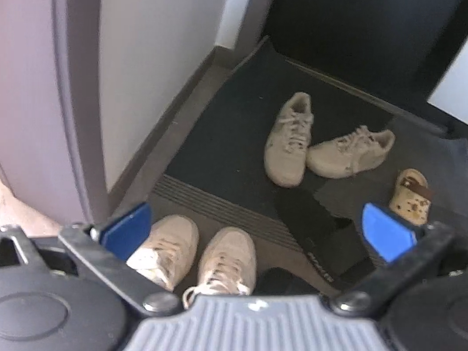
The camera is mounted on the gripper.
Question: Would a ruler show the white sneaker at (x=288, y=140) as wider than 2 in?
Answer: Yes.

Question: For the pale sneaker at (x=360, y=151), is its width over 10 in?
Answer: No.

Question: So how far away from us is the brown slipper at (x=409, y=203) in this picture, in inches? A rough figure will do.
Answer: 31 in.

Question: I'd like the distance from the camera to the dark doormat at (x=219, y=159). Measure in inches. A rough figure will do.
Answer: 32 in.

